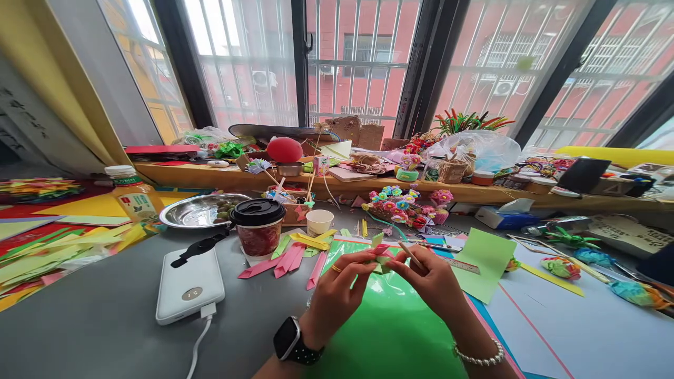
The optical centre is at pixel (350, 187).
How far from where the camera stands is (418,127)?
1034mm

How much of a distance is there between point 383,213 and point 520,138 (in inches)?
47.10

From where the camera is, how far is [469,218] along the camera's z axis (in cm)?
61.8

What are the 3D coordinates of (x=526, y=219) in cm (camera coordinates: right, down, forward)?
(57.3, 14.0, 54.4)

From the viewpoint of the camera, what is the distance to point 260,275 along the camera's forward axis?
0.997ft

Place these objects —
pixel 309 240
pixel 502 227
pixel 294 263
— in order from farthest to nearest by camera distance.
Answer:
pixel 502 227, pixel 309 240, pixel 294 263

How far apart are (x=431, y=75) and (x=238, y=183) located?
3.904 feet

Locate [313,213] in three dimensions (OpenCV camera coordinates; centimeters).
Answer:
(-9.5, 8.8, 41.2)

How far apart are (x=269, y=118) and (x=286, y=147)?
33.36 inches

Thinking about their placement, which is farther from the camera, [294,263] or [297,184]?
[297,184]

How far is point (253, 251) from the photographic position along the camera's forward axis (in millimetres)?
313

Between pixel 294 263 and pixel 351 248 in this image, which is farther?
pixel 351 248

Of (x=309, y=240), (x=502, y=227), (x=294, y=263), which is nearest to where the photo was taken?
(x=294, y=263)

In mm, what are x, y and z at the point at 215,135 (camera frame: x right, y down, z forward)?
(-777, -391, 954)

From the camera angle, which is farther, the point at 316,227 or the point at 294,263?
the point at 316,227

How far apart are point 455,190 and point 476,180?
12.5 cm

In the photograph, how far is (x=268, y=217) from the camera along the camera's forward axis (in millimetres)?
285

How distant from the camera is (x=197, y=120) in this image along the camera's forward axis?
109.3cm

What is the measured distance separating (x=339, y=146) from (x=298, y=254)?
0.773 meters

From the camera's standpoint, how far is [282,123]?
1.160 metres

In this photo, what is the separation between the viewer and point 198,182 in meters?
0.667

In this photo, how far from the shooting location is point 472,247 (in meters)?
0.391

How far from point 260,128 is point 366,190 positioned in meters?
0.748
